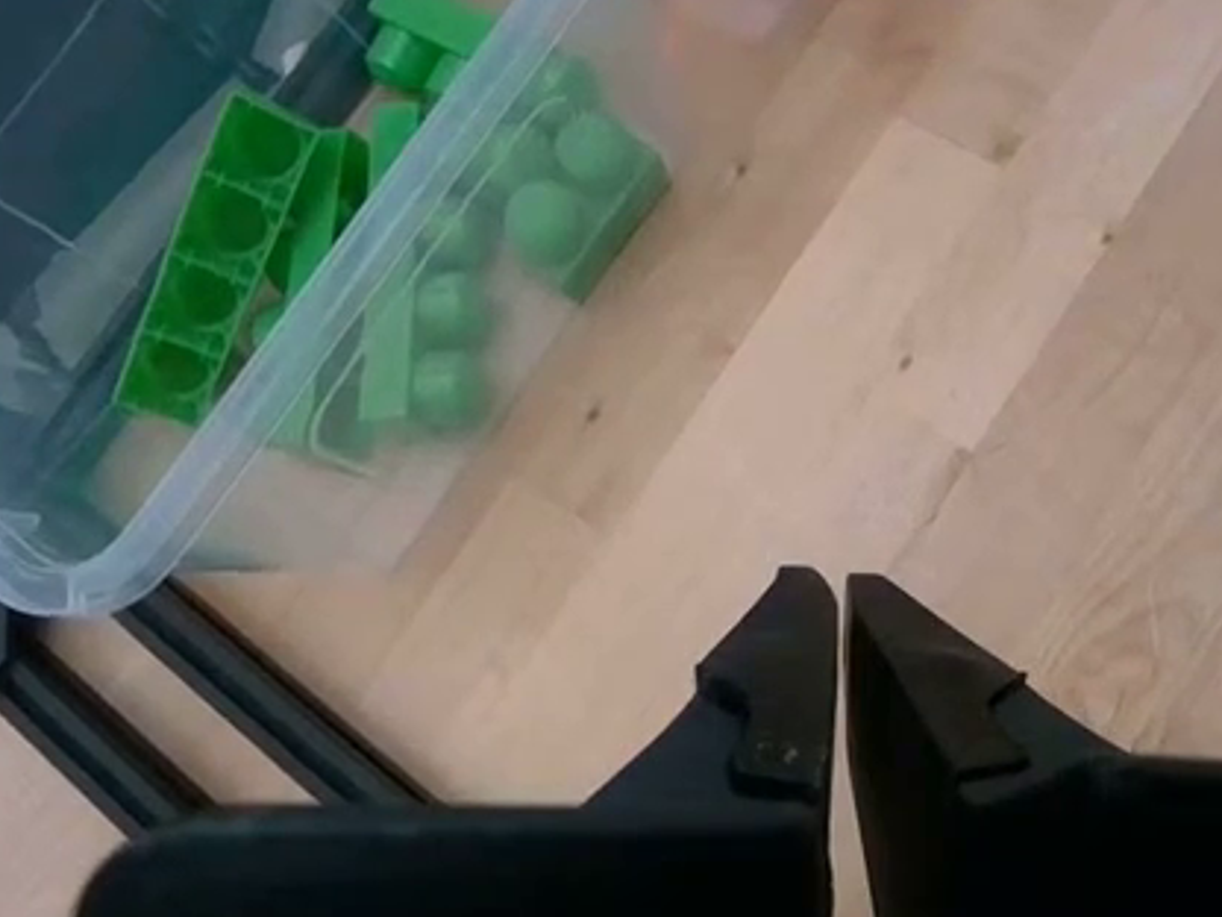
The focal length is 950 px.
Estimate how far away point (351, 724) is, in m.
0.364
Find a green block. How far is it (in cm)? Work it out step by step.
Pixel: (242, 198)
Edges: (160, 411), (275, 106)
Span in pixels = √((275 - 160)² + (411 - 106)²) = 326 px
Physical span ≈ 12.9 cm
Depth = focal length × physical span / span in pixels = 950 × 12.9 / 326 = 37.6 cm
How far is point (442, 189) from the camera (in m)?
0.235
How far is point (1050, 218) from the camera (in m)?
0.347
